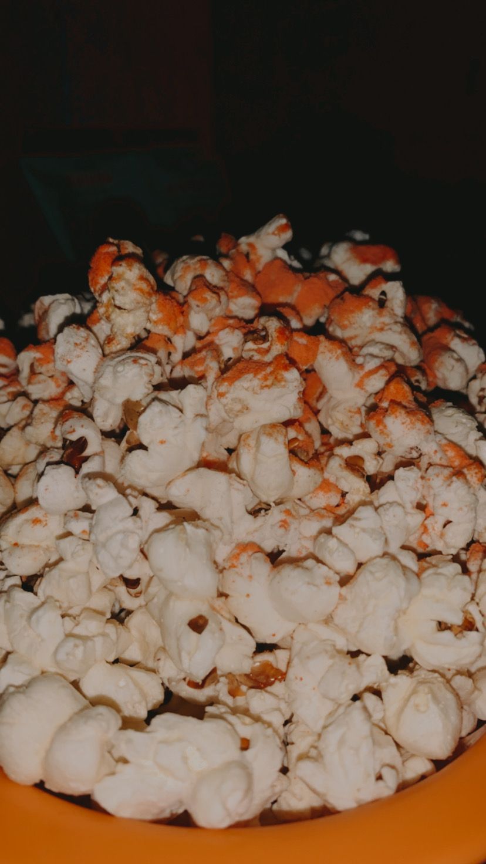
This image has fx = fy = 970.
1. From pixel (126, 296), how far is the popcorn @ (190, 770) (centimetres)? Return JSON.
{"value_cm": 11.4}
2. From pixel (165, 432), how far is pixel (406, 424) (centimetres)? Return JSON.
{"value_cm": 5.9}
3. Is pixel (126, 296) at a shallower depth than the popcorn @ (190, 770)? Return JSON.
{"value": false}
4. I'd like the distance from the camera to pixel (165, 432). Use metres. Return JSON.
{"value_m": 0.227}
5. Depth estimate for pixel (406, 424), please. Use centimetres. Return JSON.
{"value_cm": 23.8}
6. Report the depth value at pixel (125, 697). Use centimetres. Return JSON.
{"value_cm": 22.5}
